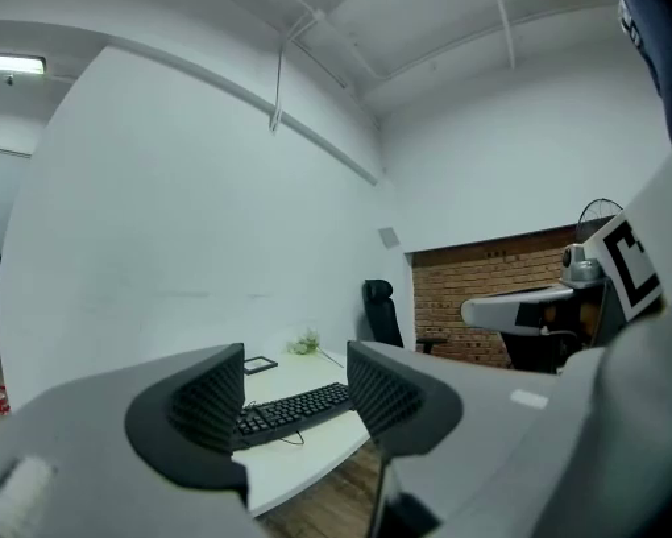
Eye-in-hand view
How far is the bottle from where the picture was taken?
not visible
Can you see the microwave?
no
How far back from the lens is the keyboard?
around 41 cm
